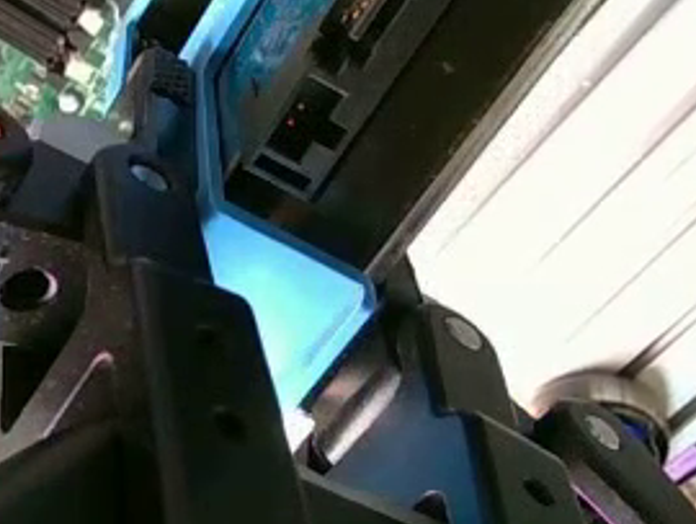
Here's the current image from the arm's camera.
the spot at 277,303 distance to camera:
137 mm
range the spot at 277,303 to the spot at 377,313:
13 mm
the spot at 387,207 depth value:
139 mm
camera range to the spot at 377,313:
138 mm
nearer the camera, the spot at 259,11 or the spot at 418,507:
the spot at 418,507
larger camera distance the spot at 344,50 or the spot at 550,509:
the spot at 344,50
